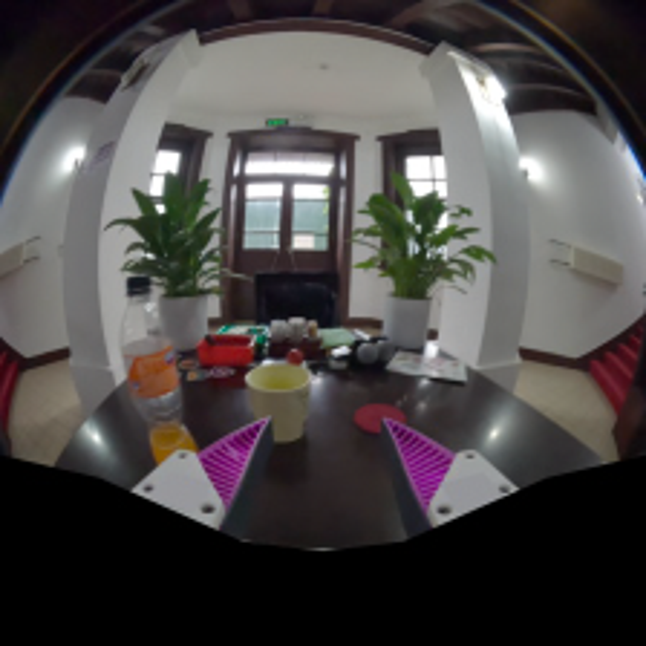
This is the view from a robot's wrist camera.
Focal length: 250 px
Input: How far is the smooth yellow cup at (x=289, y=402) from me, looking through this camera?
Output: Approximately 31.3 cm
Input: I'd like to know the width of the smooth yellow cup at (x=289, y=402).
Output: Approximately 7.4 cm
